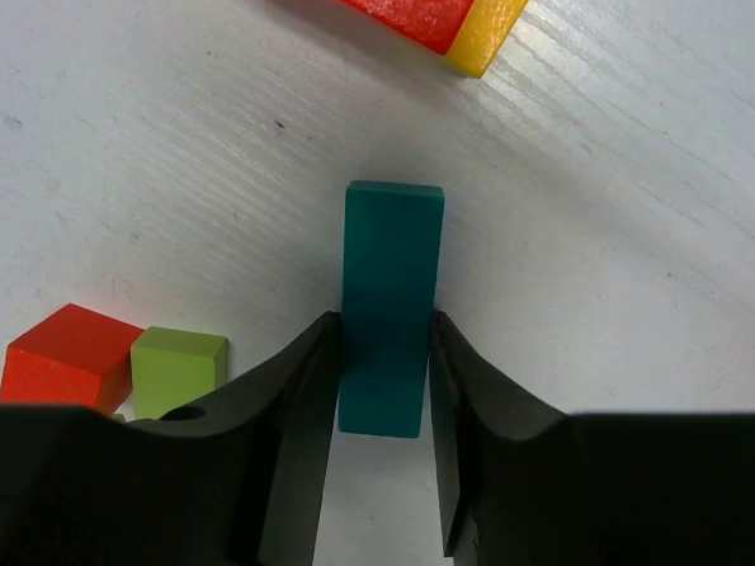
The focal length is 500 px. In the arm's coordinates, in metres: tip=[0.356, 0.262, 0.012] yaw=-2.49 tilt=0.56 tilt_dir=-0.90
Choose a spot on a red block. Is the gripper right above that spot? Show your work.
Red block: at (71, 359)
Spot straight below the gripper: (385, 324)
Offset right in the image ~ -0.082 m
Offset up in the image ~ -0.002 m
Image right, in the arm's axes = (cos(yaw), sin(yaw)) = (cos(-2.49), sin(-2.49)) = (-0.795, -0.606)
Image up, in the arm's axes = (-sin(yaw), cos(yaw)) = (0.606, -0.795)
Move = offset right * image right + offset up * image up = -0.082 * (-0.795, -0.606) + (-0.002) * (0.606, -0.795) = (0.064, 0.051) m
Target = tip + move = (0.356, 0.262) + (0.064, 0.051) = (0.420, 0.313) m
Distance to move = sqrt(0.064**2 + 0.051**2) = 0.082 m
Lined up (within 0.02 m)? 0.082 >= 0.02, so no
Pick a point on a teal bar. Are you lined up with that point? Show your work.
Teal bar: at (393, 220)
Spot straight below the gripper: (385, 324)
Offset right in the image ~ 0.003 m
Offset up in the image ~ 0.034 m
Image right, in the arm's axes = (cos(yaw), sin(yaw)) = (cos(-2.49), sin(-2.49)) = (-0.795, -0.606)
Image up, in the arm's axes = (-sin(yaw), cos(yaw)) = (0.606, -0.795)
Move = offset right * image right + offset up * image up = 0.003 * (-0.795, -0.606) + 0.034 * (0.606, -0.795) = (0.018, -0.029) m
Target = tip + move = (0.356, 0.262) + (0.018, -0.029) = (0.374, 0.233) m
Distance to move = sqrt(0.018**2 + (-0.029)**2) = 0.034 m
Lined up (within 0.02 m)? 0.034 >= 0.02, so no
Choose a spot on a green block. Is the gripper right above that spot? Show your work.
Green block: at (179, 366)
Spot straight below the gripper: (385, 324)
Offset right in the image ~ -0.058 m
Offset up in the image ~ -0.009 m
Image right, in the arm's axes = (cos(yaw), sin(yaw)) = (cos(-2.49), sin(-2.49)) = (-0.795, -0.606)
Image up, in the arm's axes = (-sin(yaw), cos(yaw)) = (0.606, -0.795)
Move = offset right * image right + offset up * image up = -0.058 * (-0.795, -0.606) + (-0.009) * (0.606, -0.795) = (0.041, 0.042) m
Target = tip + move = (0.356, 0.262) + (0.041, 0.042) = (0.397, 0.304) m
Distance to move = sqrt(0.041**2 + 0.042**2) = 0.059 m
Lined up (within 0.02 m)? 0.059 >= 0.02, so no
